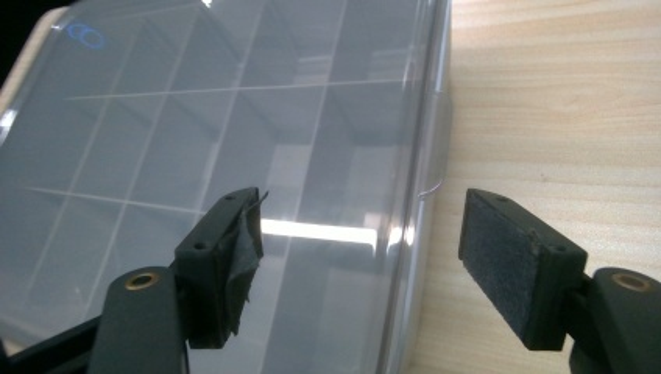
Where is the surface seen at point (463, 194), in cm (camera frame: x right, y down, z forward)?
(7.8, 0.4, 19.7)

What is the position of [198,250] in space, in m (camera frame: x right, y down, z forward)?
(-0.027, 0.013, 0.069)

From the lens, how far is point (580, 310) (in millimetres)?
65

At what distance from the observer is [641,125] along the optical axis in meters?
0.170

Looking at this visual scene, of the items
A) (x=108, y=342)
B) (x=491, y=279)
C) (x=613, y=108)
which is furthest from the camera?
(x=613, y=108)

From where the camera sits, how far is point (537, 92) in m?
0.194

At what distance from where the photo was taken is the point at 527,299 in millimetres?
73

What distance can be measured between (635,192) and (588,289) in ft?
0.454

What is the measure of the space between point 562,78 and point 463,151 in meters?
0.066

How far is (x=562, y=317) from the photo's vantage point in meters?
0.070

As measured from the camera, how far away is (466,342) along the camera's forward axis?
0.590ft

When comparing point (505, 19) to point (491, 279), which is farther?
point (505, 19)

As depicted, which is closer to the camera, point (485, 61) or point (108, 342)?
point (108, 342)

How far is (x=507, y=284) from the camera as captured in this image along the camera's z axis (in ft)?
0.263

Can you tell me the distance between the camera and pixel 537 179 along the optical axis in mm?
183

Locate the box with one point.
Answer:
(194, 141)

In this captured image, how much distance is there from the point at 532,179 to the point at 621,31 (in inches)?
3.73

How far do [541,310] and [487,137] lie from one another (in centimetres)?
14.8
